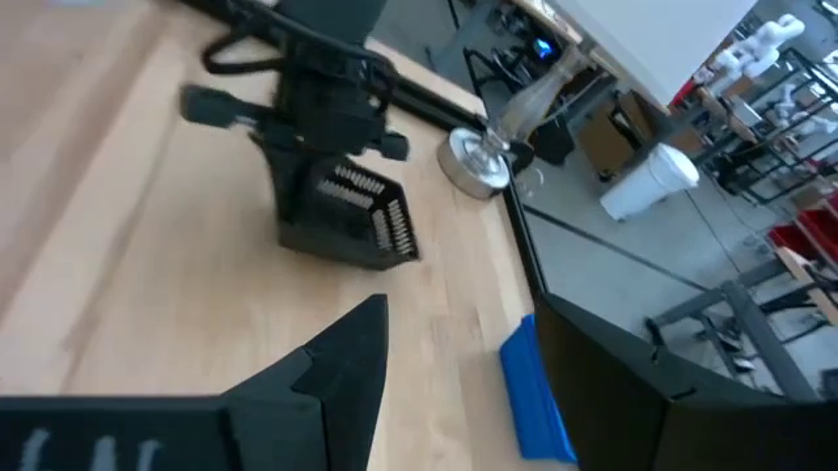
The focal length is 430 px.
Is the blue basket at (540, 427) farther than 51 centimeters from the gripper's fingertips by straight-line distance? Format: JSON -> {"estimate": false}
The black basket at (356, 198) is the goal: which vertical direction on screen gets the blue basket at (540, 427) there? Format: JSON -> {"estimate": "up"}
Relative to the black basket at (356, 198), is the blue basket at (540, 427) on the left or the right in the image? Format: JSON -> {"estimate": "right"}
